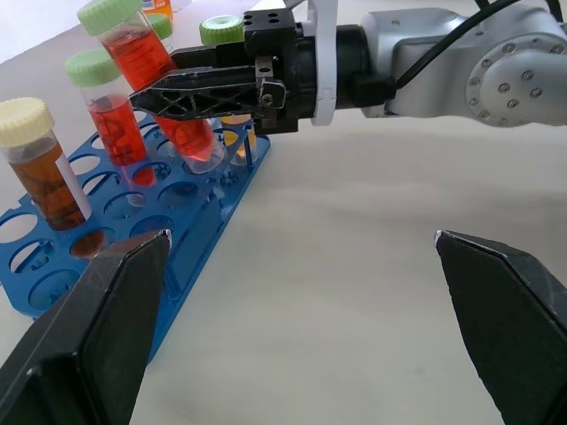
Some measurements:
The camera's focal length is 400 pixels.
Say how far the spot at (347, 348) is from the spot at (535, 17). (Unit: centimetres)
20.4cm.
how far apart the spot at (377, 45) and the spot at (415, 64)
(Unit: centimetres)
2.3cm.
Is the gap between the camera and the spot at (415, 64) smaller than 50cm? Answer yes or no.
Yes.
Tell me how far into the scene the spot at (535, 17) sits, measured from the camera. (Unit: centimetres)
21.2cm.
